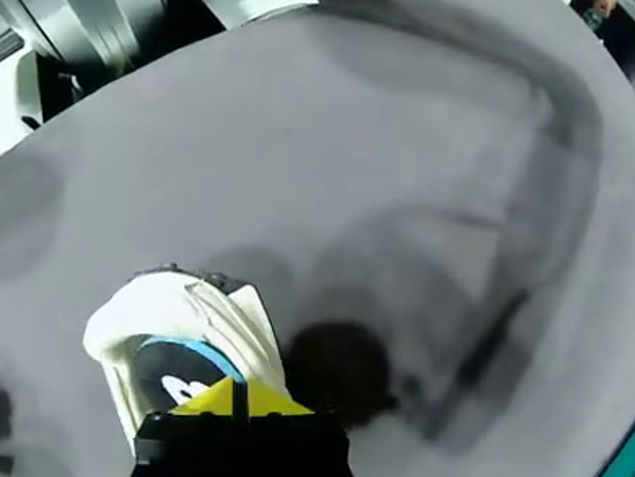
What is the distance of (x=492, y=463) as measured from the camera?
0.709 ft

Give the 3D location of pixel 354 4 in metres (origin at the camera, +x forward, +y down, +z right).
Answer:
(0.321, -0.261, 0.053)

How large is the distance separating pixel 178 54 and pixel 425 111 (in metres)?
0.238

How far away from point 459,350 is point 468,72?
272mm

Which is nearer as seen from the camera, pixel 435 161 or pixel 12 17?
pixel 435 161

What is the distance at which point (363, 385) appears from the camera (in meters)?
0.223

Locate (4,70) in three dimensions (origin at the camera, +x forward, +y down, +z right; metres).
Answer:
(0.496, -0.434, -0.728)

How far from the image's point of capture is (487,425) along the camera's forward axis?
0.736ft

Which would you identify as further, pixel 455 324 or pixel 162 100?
pixel 162 100

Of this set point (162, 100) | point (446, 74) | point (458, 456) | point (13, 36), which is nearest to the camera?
point (458, 456)

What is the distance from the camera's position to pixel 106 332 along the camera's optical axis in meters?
0.116

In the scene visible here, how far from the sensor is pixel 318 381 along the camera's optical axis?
0.221m

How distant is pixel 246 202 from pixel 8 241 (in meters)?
0.222

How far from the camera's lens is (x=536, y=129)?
305mm

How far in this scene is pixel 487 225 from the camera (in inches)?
10.49

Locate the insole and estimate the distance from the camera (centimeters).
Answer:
(173, 368), 13.6 centimeters

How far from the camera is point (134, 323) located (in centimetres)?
11.6

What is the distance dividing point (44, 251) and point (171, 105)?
167mm
